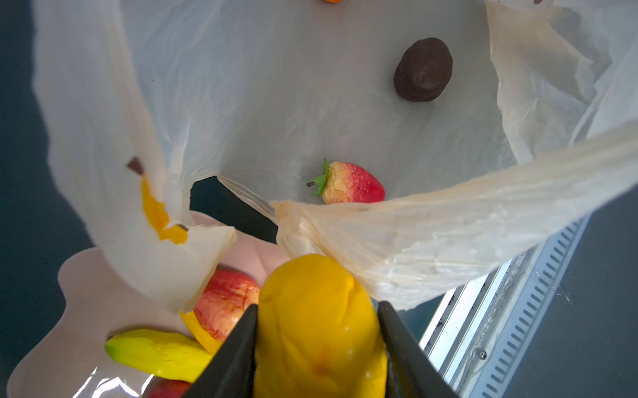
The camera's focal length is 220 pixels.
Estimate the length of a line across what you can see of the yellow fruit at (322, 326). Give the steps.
Physical span ~ 4.3 cm
Opposite edges: (257, 326), (379, 326)
Apparent span = 379 - 257 = 122 px
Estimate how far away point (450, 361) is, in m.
0.282
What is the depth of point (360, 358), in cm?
7.1
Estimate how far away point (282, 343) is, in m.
0.071
